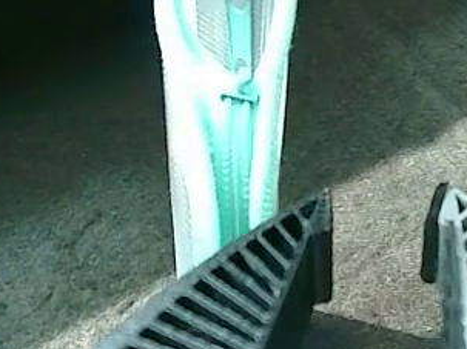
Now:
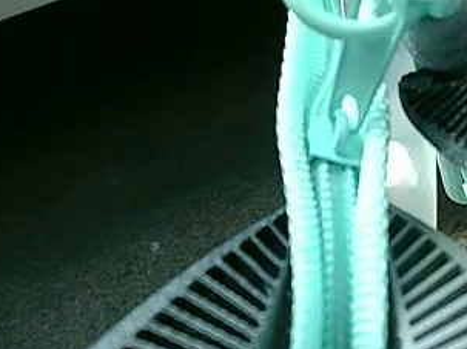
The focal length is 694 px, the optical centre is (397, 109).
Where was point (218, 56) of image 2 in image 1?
out of view
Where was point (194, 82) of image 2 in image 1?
out of view
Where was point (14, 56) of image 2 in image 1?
out of view
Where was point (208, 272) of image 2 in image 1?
on the gripper
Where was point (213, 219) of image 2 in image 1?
out of view
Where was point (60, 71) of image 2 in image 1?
out of view
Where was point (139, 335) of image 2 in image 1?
on the gripper
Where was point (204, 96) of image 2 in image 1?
out of view
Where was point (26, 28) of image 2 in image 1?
out of view
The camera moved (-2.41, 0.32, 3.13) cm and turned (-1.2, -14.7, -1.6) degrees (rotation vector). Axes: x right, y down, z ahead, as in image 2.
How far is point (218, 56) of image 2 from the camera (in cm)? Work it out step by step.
Match in image 1: out of view, so can't triangulate
Depth by eye ≈ 42.9 cm
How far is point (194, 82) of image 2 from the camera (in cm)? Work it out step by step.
Match in image 1: out of view, so can't triangulate
Depth by eye ≈ 41.7 cm
